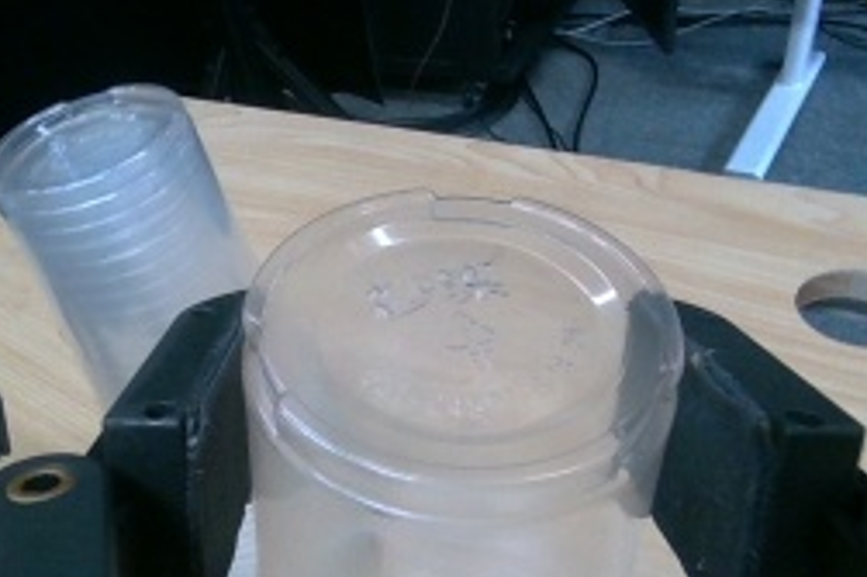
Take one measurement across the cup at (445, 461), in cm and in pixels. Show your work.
Real span ~ 4.5 cm
Edge pixels: (253, 461), (658, 461)
Apparent span = 658 - 253 = 405 px
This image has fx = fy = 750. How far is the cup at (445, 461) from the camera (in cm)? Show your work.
Distance from the camera = focal length * real span / apparent span = 750 * 4.5 / 405 = 8.3 cm
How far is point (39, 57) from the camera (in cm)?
136.0
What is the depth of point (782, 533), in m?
0.075
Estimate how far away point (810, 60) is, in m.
1.550
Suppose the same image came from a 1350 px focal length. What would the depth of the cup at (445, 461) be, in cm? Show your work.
Distance from the camera = focal length * real span / apparent span = 1350 * 4.5 / 405 = 15.0 cm
